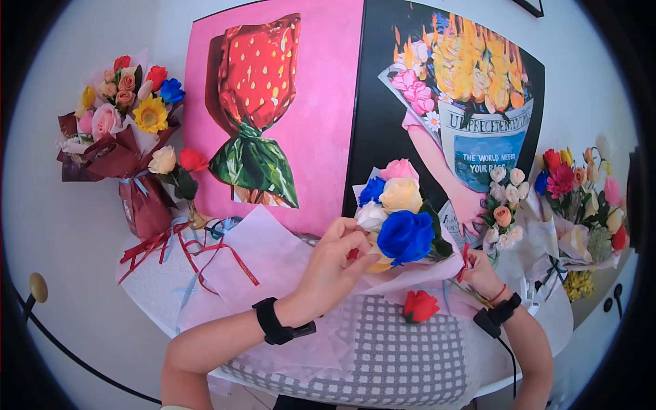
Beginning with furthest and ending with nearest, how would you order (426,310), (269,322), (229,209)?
(229,209)
(426,310)
(269,322)

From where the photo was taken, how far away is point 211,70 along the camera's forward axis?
14.61 inches

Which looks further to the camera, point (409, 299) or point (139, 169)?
point (139, 169)

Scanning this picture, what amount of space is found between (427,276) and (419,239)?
0.08m

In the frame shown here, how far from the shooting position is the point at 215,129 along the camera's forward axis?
427 millimetres

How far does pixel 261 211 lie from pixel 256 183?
0.219 ft

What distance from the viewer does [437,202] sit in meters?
0.42

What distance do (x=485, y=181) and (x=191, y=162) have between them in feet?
2.20

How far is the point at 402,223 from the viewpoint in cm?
21.8

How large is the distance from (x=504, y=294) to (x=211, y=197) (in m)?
0.69

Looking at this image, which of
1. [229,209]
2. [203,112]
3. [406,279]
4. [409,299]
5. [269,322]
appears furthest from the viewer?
[229,209]

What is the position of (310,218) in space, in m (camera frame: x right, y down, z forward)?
(-0.030, 0.041, 0.472)

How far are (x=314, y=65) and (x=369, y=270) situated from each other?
1.200 ft

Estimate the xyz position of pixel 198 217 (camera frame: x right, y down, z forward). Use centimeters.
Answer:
(-33.1, 4.4, 48.5)

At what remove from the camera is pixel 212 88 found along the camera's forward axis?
15.26 inches

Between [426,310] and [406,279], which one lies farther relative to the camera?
[426,310]

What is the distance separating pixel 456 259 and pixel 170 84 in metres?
0.64

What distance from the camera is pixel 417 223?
20.8 centimetres

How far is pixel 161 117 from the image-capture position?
31.5 cm

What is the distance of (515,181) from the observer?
0.959 ft

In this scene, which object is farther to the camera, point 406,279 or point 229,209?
point 229,209

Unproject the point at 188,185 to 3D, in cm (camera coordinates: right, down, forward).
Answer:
(-32.1, -3.5, 42.6)

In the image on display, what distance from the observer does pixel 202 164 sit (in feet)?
1.42
